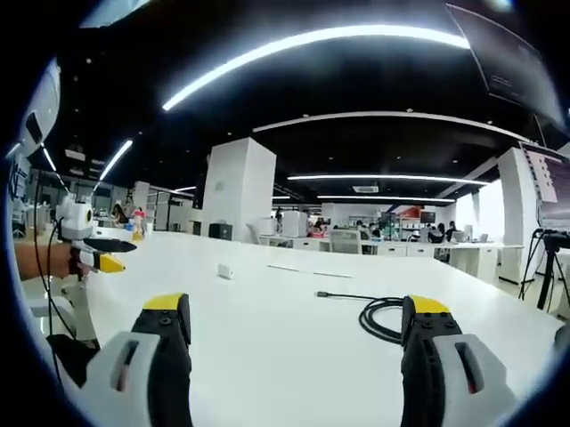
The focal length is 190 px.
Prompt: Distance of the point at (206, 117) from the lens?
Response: About 2.76 metres from the camera.

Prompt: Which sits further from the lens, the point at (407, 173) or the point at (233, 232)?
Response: I'd go with the point at (407, 173).

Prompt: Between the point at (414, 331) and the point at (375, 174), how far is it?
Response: About 5.23 metres, straight-line.

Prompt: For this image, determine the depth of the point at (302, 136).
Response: The point at (302, 136) sits about 3.50 metres away.

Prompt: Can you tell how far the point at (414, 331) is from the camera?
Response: About 0.06 metres from the camera.

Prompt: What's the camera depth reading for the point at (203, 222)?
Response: Estimated at 3.56 metres.

